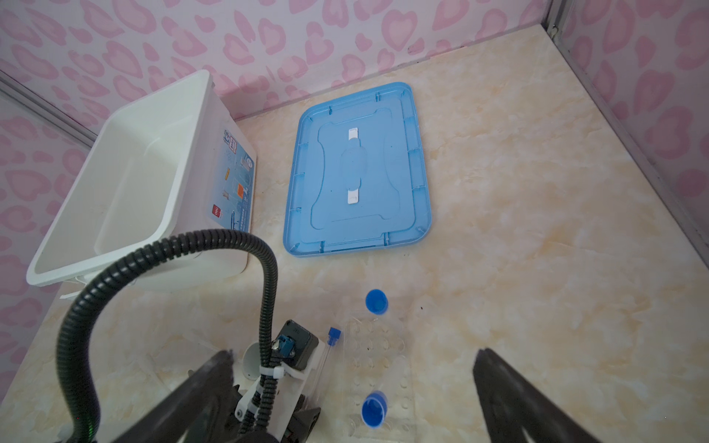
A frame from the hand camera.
Question: Which fits the blank to make this false, farther from or closer to: 'the blue lid near (358, 203) is ___ the camera than the blue cap near (377, 303)'?
Answer: closer to

Question: If a printer prints this photo starting from its top edge, which of the blue cap near (377, 303) or the blue lid near (358, 203) gets printed first?
Answer: the blue lid

